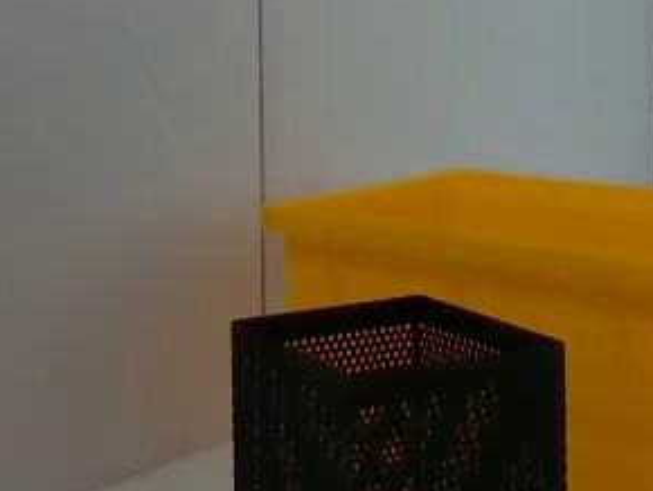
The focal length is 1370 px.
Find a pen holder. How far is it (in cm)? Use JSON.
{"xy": [401, 483], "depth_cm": 36.7}
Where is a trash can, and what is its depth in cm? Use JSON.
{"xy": [618, 370], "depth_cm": 46.0}
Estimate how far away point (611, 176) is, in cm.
89.6
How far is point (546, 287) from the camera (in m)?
0.474
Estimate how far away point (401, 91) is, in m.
0.728
